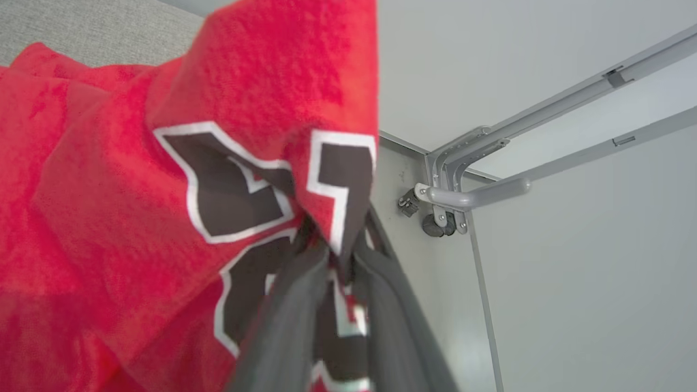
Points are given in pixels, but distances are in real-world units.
The distance separating the point at <456, 172> and the point at <625, 278> is roughly 40.8cm.
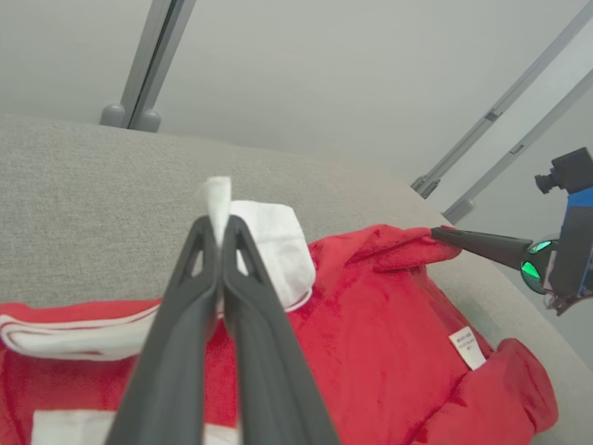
The distance separating the point at <103, 417> and the point at <183, 299> is roughly 12.6cm.
